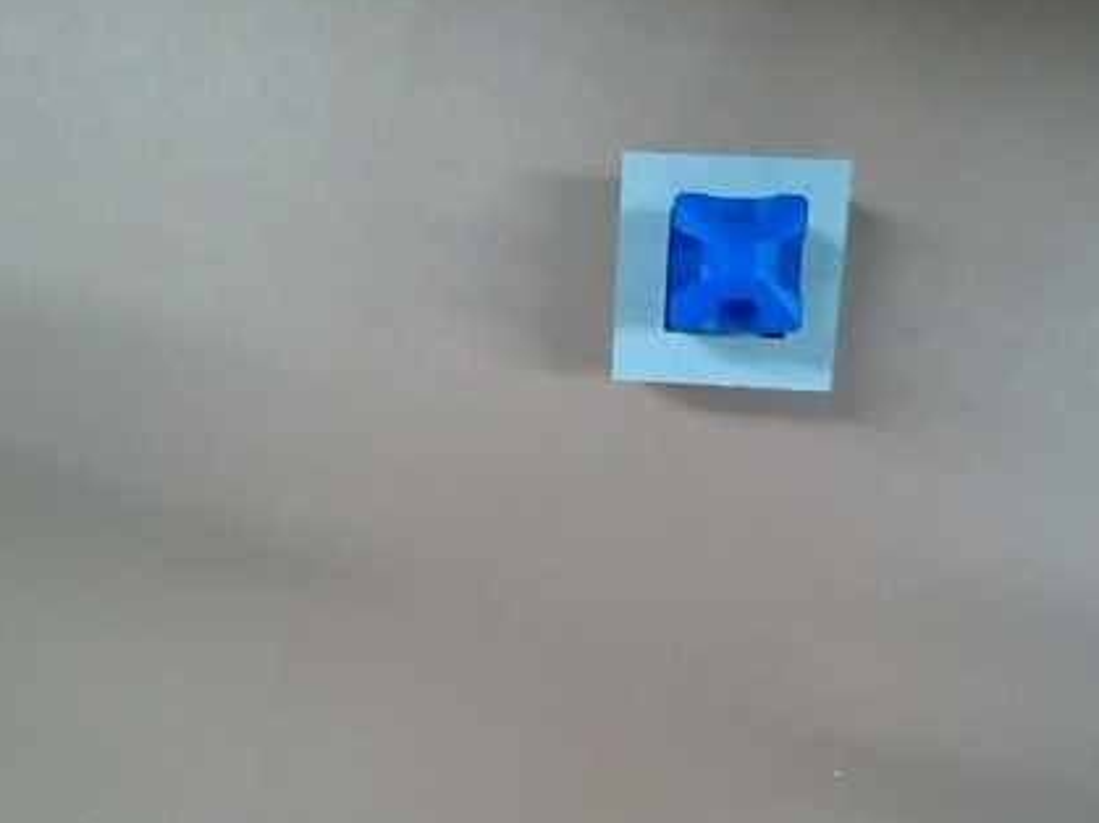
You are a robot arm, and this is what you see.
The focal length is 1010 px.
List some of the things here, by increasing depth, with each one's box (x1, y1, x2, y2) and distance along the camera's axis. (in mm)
1. blue plastic block: [666, 191, 808, 335]; 350 mm
2. light blue square: [611, 152, 852, 391]; 417 mm

